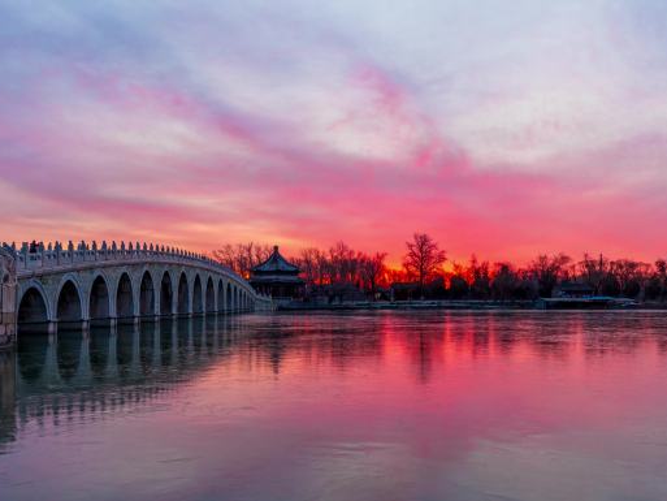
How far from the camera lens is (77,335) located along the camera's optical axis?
34.1 m

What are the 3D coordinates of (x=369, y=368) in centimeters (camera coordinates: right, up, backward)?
(92, -301, -1911)

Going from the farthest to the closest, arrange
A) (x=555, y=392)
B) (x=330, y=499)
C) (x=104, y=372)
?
(x=104, y=372), (x=555, y=392), (x=330, y=499)

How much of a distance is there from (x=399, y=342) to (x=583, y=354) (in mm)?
7585

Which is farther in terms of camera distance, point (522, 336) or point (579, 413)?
point (522, 336)

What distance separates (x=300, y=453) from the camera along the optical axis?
30.5ft

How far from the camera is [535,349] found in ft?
82.7

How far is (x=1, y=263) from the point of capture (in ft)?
80.8

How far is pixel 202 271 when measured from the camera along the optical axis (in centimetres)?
6324

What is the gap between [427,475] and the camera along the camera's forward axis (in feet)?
27.0

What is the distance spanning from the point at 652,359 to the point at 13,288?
20.5 meters

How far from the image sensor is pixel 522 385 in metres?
15.7

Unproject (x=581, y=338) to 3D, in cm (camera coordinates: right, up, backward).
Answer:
(1013, -361, -3082)

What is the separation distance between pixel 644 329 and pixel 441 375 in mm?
24327

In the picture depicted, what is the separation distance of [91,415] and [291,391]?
417 centimetres

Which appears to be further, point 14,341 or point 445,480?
point 14,341

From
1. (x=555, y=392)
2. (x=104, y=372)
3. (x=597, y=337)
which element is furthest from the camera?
(x=597, y=337)

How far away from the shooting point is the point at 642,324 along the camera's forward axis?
146 feet

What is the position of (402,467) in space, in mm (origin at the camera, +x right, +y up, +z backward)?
(783, -2471, -8555)

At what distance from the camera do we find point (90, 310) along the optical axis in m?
41.6

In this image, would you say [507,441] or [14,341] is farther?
[14,341]

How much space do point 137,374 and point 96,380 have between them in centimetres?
145

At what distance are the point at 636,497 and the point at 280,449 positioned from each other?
13.8 feet
